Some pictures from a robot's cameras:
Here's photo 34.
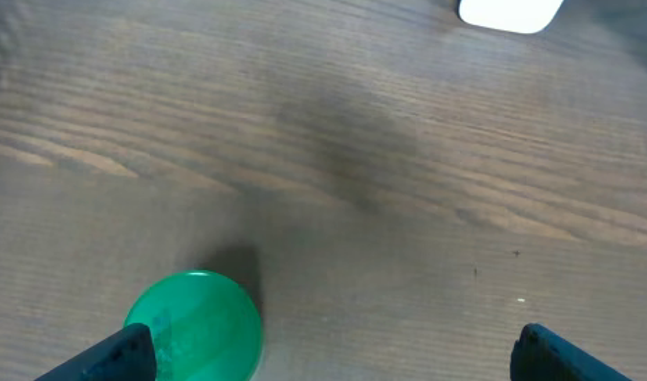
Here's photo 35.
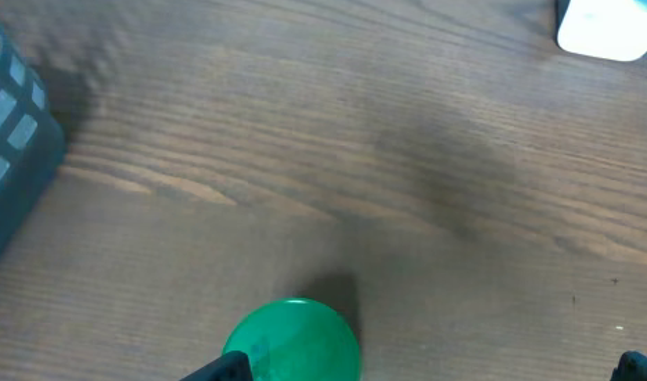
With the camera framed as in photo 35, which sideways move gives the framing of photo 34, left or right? Right.
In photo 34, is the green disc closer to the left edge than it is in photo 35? Yes.
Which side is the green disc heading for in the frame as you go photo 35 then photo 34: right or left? Left.
